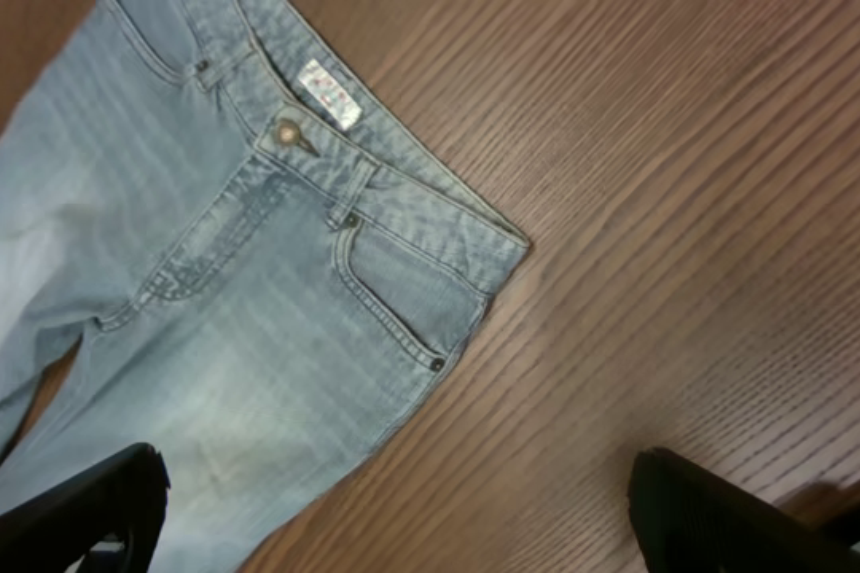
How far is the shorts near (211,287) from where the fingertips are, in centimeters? about 33.6 cm
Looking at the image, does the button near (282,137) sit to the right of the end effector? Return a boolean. false
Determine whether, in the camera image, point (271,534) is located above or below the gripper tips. below
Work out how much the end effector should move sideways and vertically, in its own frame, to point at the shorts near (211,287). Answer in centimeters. 14.5 cm to the left and 9.6 cm down
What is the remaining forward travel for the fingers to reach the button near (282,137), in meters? about 0.303 m
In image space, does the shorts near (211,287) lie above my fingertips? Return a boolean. true
